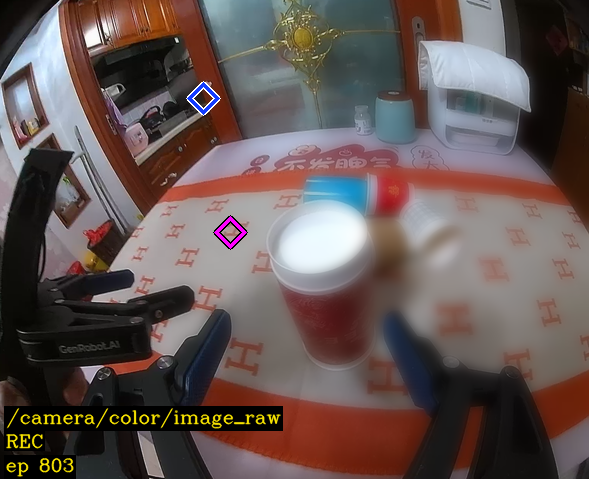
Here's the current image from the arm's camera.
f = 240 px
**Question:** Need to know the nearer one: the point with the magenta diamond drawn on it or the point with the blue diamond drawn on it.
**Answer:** the point with the magenta diamond drawn on it

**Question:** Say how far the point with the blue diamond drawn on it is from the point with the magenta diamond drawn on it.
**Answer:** roughly 2.048 m

